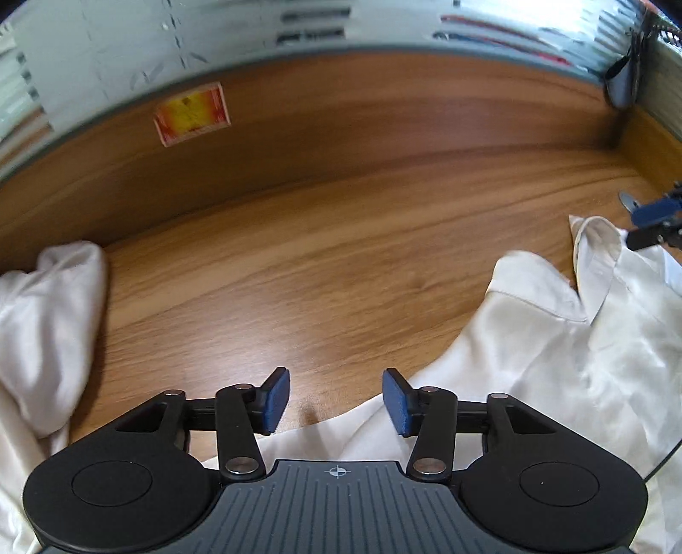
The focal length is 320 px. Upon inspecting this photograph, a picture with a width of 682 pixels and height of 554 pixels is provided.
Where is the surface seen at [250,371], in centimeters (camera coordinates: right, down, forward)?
(-5.9, 6.0, 20.1)

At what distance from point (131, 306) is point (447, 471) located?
0.915ft

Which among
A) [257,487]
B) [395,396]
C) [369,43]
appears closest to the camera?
[257,487]

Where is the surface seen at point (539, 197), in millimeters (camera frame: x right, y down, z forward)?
(239, -101, 306)

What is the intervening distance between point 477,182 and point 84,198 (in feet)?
1.40

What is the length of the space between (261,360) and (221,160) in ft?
0.64

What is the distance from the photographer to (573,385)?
0.17m

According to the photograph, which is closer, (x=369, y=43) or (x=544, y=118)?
(x=369, y=43)

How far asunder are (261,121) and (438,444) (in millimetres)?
284

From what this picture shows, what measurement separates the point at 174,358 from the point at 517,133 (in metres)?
0.47

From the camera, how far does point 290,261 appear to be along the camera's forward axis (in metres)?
0.26

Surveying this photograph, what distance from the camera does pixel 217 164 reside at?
0.28 m

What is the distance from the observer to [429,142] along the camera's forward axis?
1.076 feet

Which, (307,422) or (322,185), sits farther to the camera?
(322,185)

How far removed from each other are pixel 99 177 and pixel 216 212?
135 millimetres

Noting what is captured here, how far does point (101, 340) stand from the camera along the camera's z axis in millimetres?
220

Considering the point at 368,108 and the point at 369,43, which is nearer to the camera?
the point at 369,43

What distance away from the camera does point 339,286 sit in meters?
0.24

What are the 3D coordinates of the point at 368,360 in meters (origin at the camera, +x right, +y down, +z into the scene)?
(0.021, 0.052, 0.207)

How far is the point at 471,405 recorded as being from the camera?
88 millimetres

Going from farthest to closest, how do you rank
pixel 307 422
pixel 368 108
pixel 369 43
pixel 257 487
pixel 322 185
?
pixel 322 185 → pixel 368 108 → pixel 369 43 → pixel 307 422 → pixel 257 487

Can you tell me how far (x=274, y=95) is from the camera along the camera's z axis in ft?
0.79

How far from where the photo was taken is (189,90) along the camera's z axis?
0.688 ft
